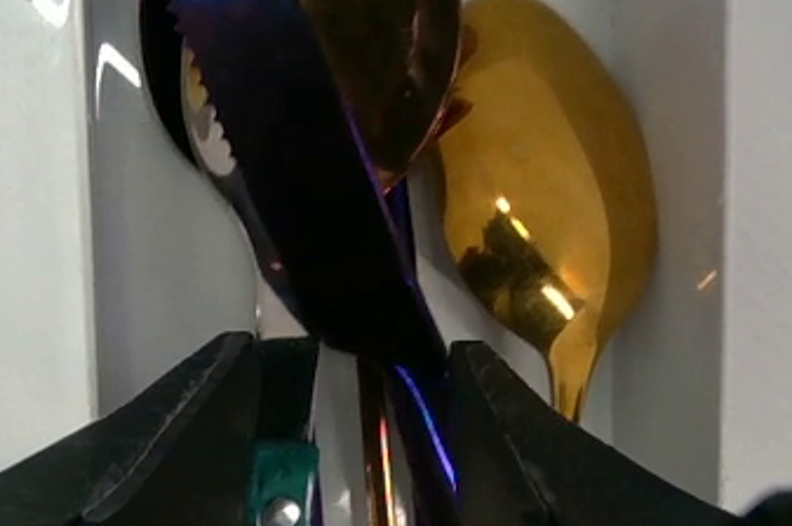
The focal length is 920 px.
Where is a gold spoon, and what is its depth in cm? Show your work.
Location: (551, 219)
Edge pixels: (442, 214), (651, 198)
Size in pixels = sqrt((651 - 442)**2 + (214 - 198)**2) = 210 px
Real size ~ 3.9 cm
Distance from the camera = focal length * real size / size in pixels = 920 * 3.9 / 210 = 17.1 cm
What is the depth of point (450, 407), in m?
0.148
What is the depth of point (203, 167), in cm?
14.9
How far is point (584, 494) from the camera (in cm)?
8.2
